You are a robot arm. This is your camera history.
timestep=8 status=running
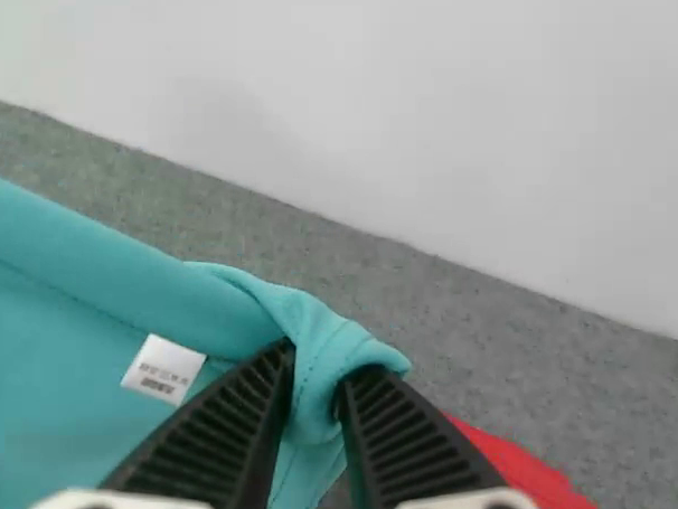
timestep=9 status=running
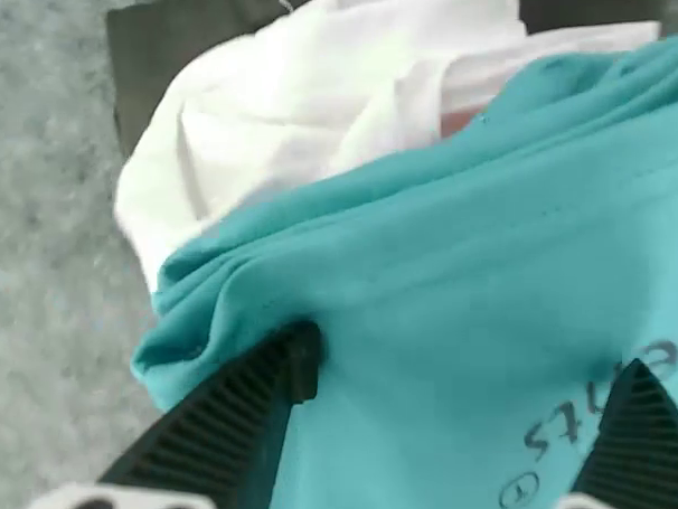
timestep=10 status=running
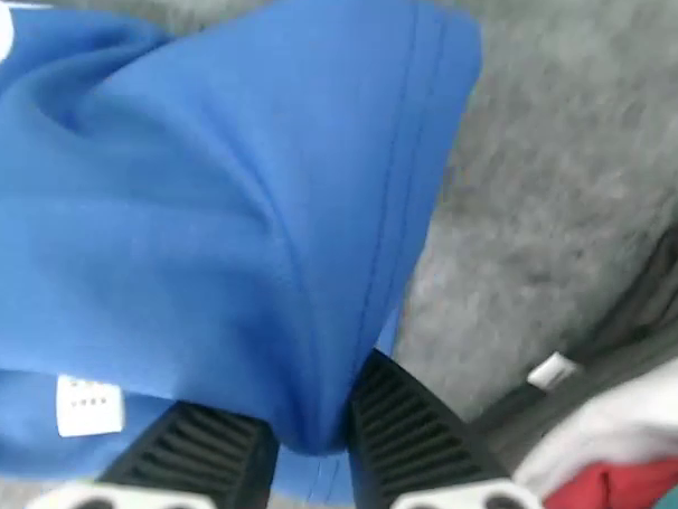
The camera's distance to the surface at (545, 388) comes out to 6.9 in.
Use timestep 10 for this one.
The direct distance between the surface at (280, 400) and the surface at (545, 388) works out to 4.3 in.
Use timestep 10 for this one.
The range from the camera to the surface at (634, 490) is 5.7 in.
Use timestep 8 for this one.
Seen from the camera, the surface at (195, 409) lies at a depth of 3.8 in.
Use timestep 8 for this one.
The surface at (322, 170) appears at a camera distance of 22.2 in.
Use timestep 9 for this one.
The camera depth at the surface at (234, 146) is 4.8 in.
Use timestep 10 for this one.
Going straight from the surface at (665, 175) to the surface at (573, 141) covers 1.2 in.
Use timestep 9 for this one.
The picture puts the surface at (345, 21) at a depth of 4.8 in.
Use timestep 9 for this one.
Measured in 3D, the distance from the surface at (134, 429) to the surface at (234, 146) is 5.0 in.
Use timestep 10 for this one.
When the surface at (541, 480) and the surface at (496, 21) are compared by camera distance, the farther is the surface at (541, 480).
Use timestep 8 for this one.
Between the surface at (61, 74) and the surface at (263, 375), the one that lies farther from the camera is the surface at (61, 74).
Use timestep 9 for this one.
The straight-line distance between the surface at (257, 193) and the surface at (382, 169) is 1.1 in.
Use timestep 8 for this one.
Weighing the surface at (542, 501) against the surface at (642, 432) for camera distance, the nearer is the surface at (542, 501).
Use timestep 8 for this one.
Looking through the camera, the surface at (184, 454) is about 3.4 in away.
